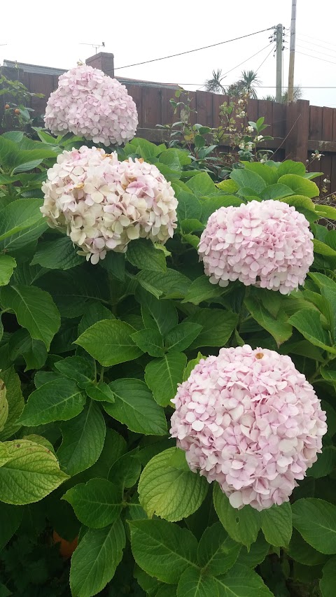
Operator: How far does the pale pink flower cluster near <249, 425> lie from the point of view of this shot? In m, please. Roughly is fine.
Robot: Estimated at 0.82 meters.
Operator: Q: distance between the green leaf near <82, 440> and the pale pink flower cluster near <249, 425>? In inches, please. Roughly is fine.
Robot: It comes to 9 inches.
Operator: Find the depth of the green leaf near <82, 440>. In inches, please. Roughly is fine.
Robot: Looks like 35 inches.
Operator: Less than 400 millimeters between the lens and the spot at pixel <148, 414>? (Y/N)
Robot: N
